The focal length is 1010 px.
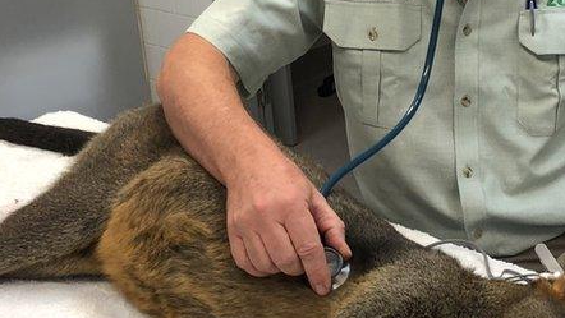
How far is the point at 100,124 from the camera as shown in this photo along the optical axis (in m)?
2.53

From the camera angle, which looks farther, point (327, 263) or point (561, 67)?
point (561, 67)

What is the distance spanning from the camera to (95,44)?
4.76 m

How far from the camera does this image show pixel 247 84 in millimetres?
1946

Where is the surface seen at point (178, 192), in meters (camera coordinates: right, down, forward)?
(-0.18, 0.06, 1.74)

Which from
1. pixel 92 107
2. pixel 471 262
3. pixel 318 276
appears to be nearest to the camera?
pixel 318 276

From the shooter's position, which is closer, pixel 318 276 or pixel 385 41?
pixel 318 276

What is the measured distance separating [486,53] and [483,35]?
3 cm

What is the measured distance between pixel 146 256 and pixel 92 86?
321cm

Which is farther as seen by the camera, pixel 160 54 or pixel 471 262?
pixel 160 54

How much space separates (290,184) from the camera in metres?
1.46

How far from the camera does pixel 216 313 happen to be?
1.60 metres

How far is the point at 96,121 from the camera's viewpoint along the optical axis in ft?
8.48

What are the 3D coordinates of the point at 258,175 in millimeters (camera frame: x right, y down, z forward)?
(-35, 25, 1511)

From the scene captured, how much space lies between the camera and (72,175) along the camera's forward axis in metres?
1.95

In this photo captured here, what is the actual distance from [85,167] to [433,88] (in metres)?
0.68

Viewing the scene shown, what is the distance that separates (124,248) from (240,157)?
31cm

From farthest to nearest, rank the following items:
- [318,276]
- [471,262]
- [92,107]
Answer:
[92,107] > [471,262] > [318,276]

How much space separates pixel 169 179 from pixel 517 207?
634 mm

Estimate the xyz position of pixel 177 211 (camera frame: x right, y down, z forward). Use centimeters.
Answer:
(-18, 9, 171)

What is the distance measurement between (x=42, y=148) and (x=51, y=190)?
1.70 ft

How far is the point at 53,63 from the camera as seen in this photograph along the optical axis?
4.61 metres

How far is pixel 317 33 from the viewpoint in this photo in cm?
206
